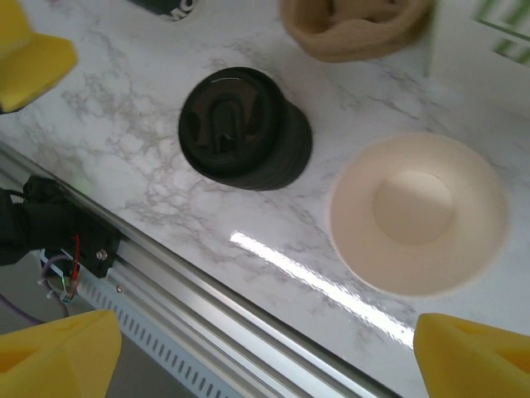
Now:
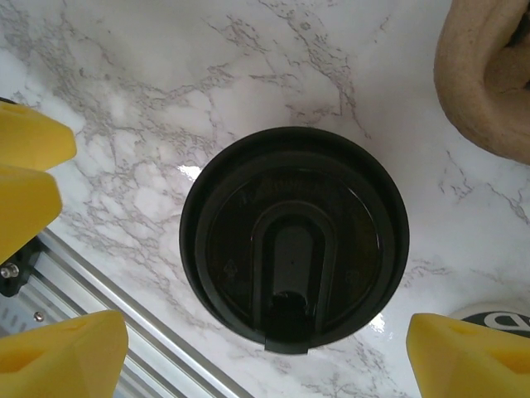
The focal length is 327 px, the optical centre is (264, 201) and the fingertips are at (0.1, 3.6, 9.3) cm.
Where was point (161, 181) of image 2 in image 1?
[187, 162]
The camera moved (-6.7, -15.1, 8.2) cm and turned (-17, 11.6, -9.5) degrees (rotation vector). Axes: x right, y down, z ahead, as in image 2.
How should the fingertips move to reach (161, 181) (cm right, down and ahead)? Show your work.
Match in image 1: (187, 162)
Lens distortion: small
Corrected for the turn = (187, 162) rotated by (17, -11.6, 9.5) degrees = (119, 29)
Shift in y = 29 - 181 = -152 px
Pixels from centre = 29 - 201 = -172 px
Depth = (focal length * move down - pixels from centre * move ahead) / shift = (327 * (-15.1) - (-172) * 8.2) / (-152) = (-4937.7 - (-1410.4)) / (-152) = -3527.3 / (-152) = 23.2 cm
Right of the camera = (x - centre x) * depth / focal length = (161 - 264) * 23.2 / 327 = -7.3 cm
Down from the camera = (y - centre y) * depth / focal length = (181 - 201) * 23.2 / 327 = -1.4 cm
From the fingertips = (right, down, depth) - fingertips = (-7.3, -1.4, 23.2) - (0.1, 3.6, 9.3) = (-7.4, -5.0, 13.9) cm
Would the fingertips close on that exact spot? no
